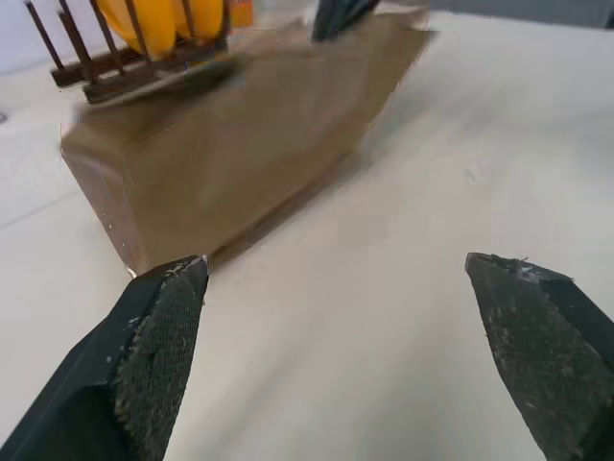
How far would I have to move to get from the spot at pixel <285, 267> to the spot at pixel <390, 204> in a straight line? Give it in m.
0.089 m
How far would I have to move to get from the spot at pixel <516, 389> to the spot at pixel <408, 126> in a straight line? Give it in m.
0.292 m
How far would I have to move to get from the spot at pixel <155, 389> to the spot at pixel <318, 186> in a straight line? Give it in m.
0.224 m
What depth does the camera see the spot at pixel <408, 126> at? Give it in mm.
338 mm
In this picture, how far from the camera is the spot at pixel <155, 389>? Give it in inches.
2.6 in
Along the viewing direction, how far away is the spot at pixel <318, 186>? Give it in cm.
28.0 cm
